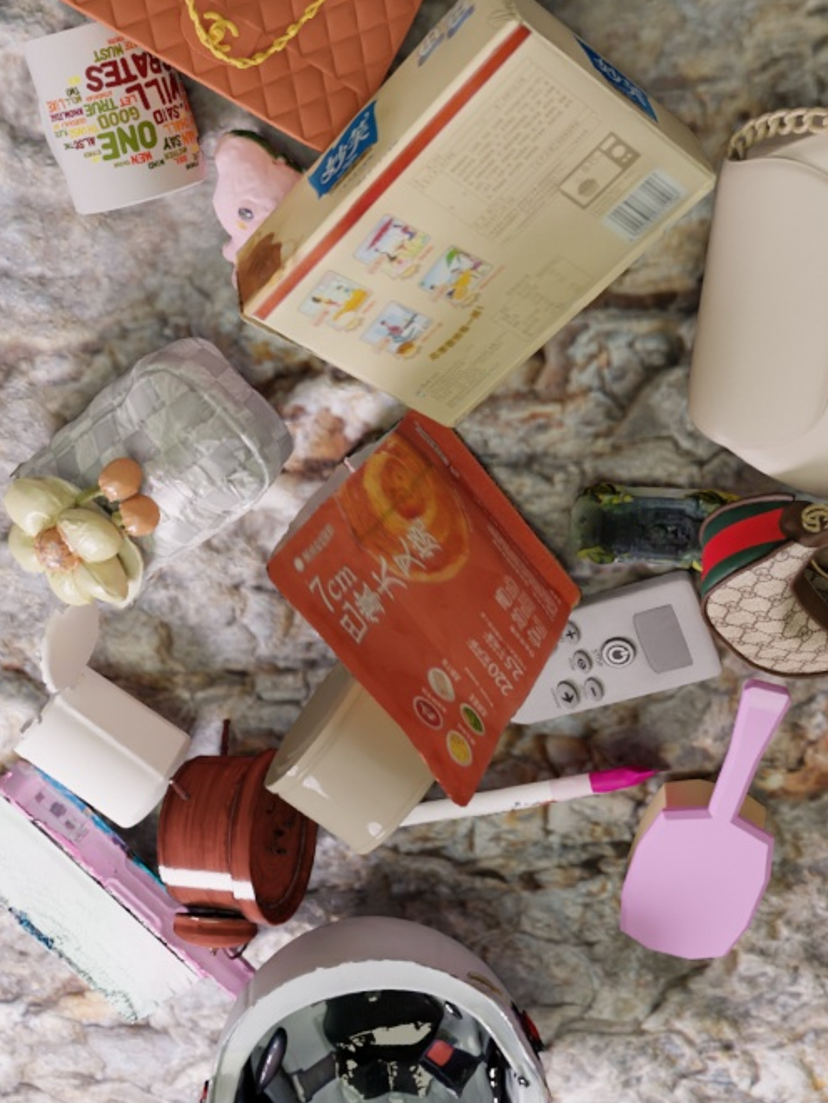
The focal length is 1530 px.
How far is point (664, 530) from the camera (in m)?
0.90
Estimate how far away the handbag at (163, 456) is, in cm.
90.5
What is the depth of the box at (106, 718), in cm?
101.4
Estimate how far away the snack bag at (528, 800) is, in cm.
101.9
